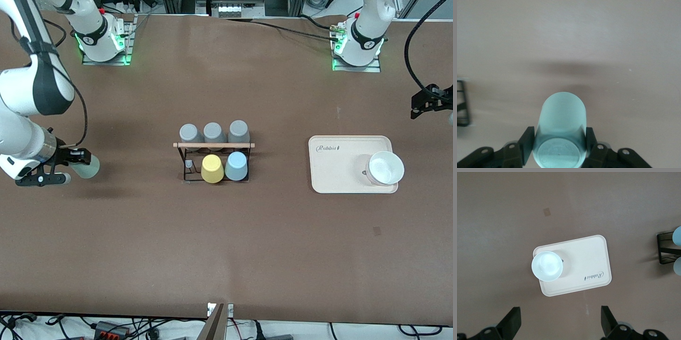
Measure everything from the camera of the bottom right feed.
Q: please estimate depth for the white bowl at <547, 265>
(in millimeters)
A: 558 millimetres
Q: How far is pixel <503, 217> from where the picture was taken? (in millimeters)
A: 541 millimetres
Q: How far away does pixel <664, 236> sit from the point where this was shot? (in millimeters)
A: 562 millimetres
Q: From this vantage point, how far off is pixel <654, 278>? (in millimeters)
A: 593 millimetres
Q: Let me know the depth of pixel <633, 234>. (in millimeters)
A: 563 millimetres
Q: In this picture, how far from the camera is pixel <643, 203>? (in millimeters)
A: 545 millimetres
Q: Give me the range from the camera to pixel <613, 276>. (in millimeters)
A: 587 millimetres
Q: What's the depth of pixel <544, 239> in this frame? (in millimeters)
A: 558 millimetres
